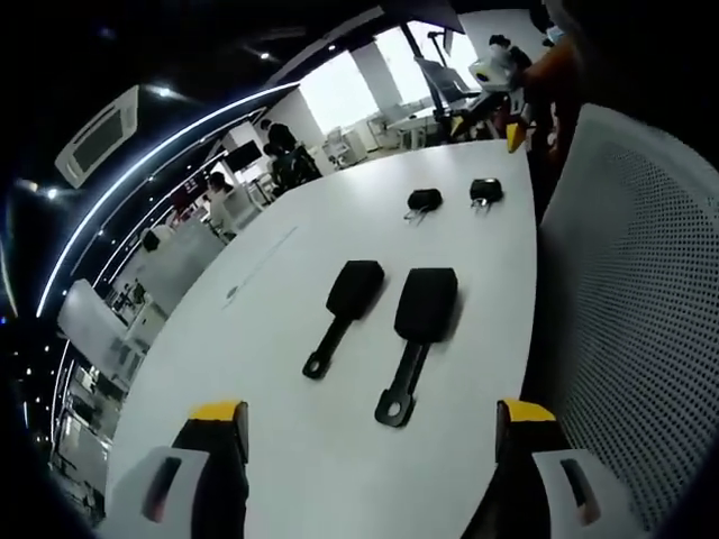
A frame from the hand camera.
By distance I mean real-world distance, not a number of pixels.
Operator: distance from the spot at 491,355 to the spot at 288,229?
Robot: 59.6 centimetres.
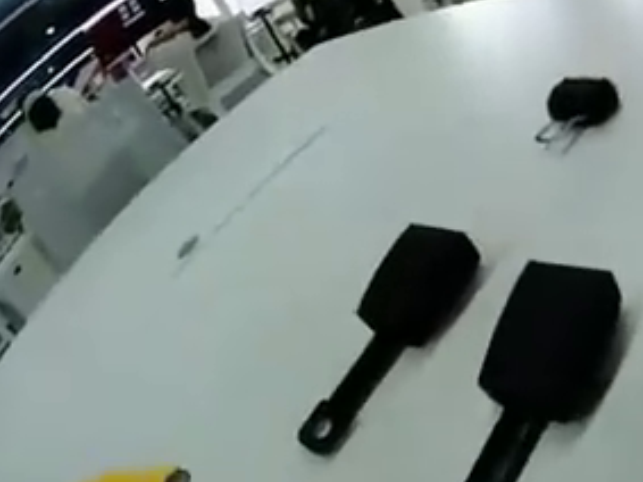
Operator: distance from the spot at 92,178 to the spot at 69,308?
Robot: 49.3 centimetres.
